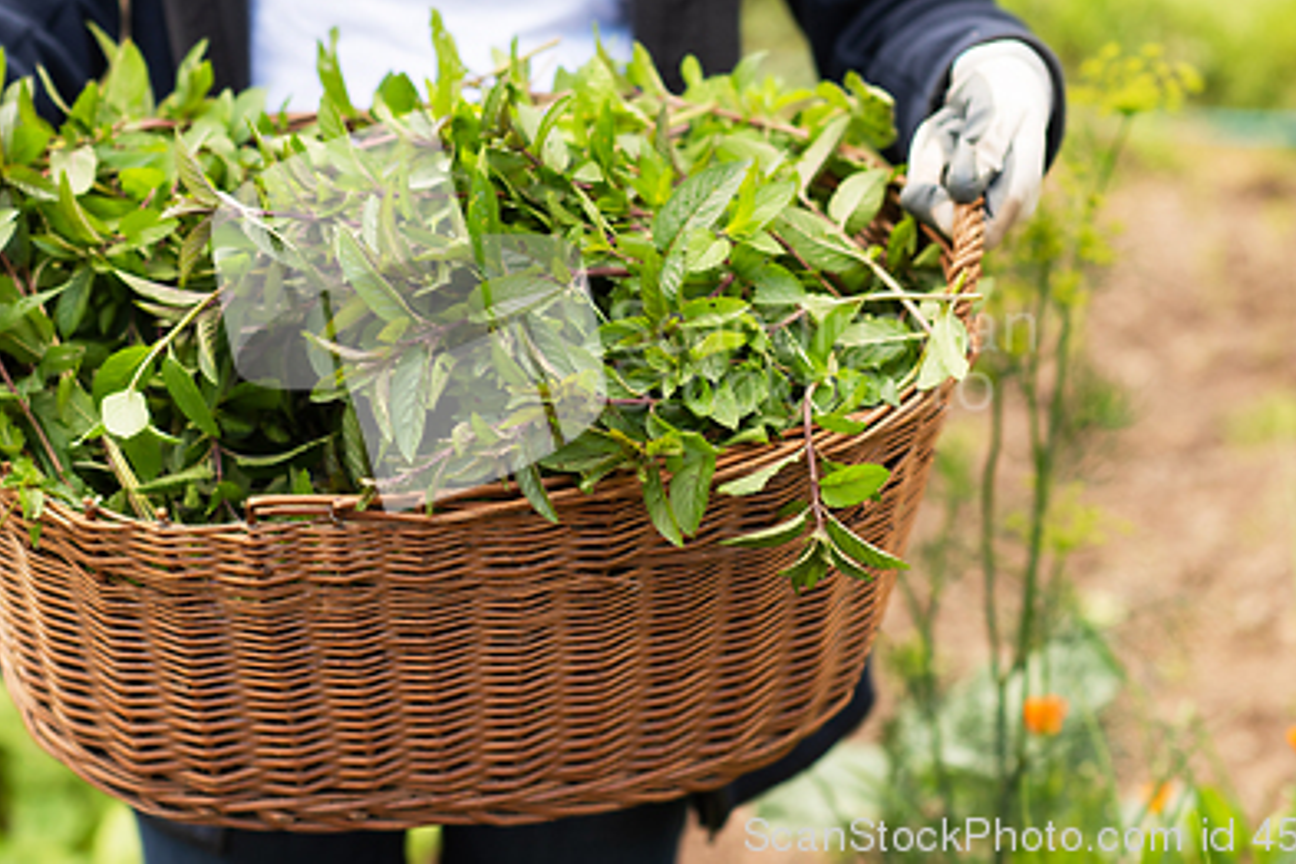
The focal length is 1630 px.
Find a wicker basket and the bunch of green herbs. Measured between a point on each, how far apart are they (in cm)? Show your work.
Wicker basket: at (427, 634), depth ≈ 76.4 cm
Bunch of green herbs: at (582, 159), depth ≈ 80.8 cm
Gap in the image plane ≈ 23.8 cm
Depth gap = 80.8 - 76.4 = 4.4 cm
Straight-line distance = √(gap in the image plane² + depth gap²) = √(23.8² + 4.4²) = 24.2 cm
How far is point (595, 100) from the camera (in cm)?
83.0
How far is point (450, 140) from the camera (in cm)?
77.0
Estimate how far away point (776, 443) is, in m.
0.754
